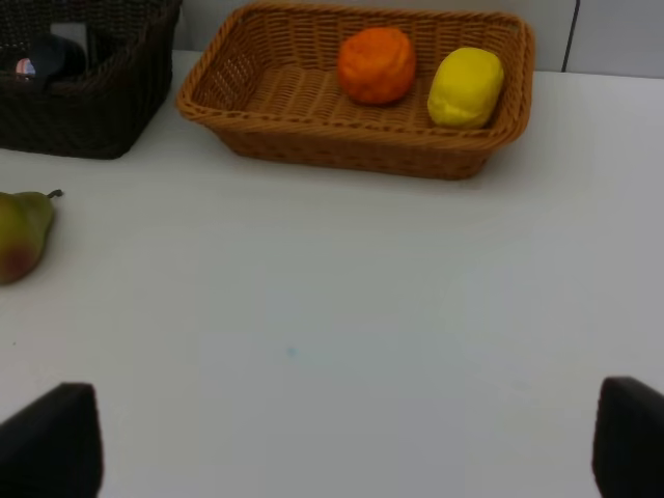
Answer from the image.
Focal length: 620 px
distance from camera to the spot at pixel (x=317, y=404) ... 414 mm
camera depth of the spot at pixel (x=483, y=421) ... 395 mm
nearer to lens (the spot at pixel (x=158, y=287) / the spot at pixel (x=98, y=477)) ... the spot at pixel (x=98, y=477)
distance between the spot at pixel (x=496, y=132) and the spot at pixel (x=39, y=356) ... 381 mm
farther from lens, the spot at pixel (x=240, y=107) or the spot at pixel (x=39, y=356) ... the spot at pixel (x=240, y=107)
